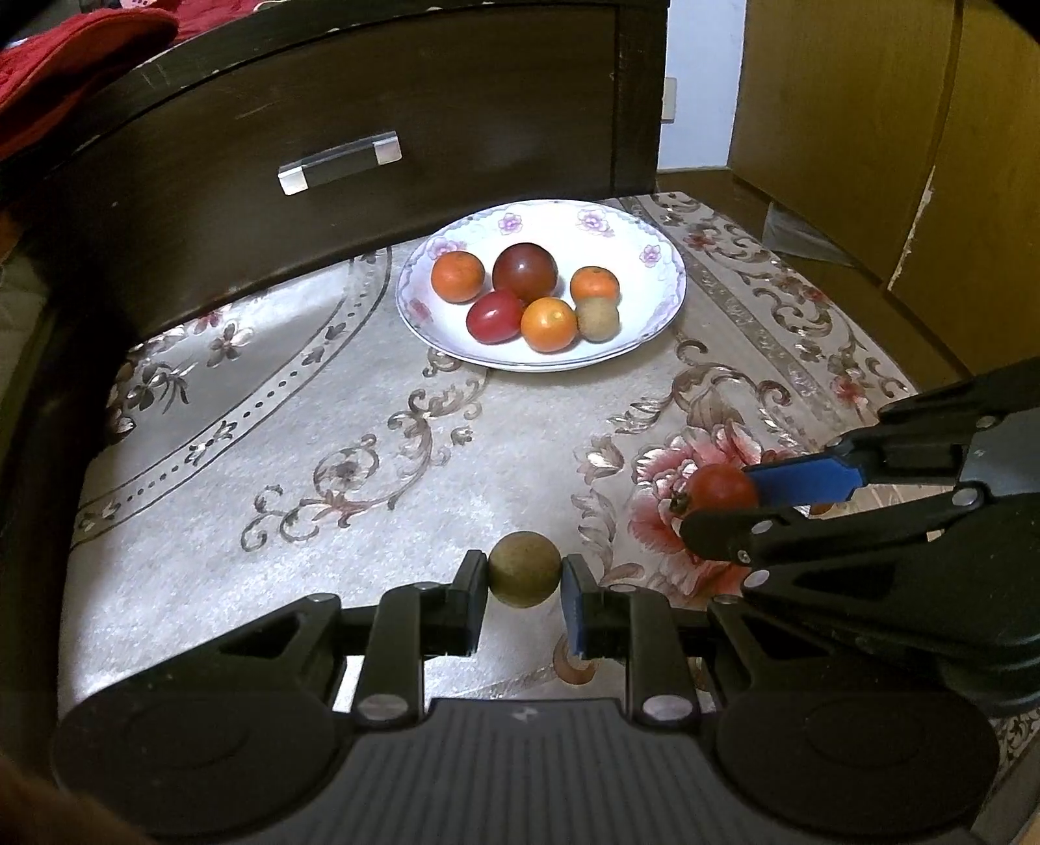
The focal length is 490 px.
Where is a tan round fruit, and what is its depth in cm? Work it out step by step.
Position in the image: (525, 558)
Endpoints: (525, 531), (525, 607)
Apparent span = 607 - 531 = 76 px
Physical span ≈ 2.4 cm
Depth = focal length × physical span / apparent span = 490 × 2.4 / 76 = 15.5 cm
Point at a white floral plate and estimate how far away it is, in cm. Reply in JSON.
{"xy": [579, 233], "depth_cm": 33.4}
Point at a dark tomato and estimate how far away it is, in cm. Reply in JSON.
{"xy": [493, 318], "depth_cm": 26.9}
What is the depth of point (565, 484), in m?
0.236
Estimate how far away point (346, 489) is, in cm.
24.1
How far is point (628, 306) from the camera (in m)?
0.295
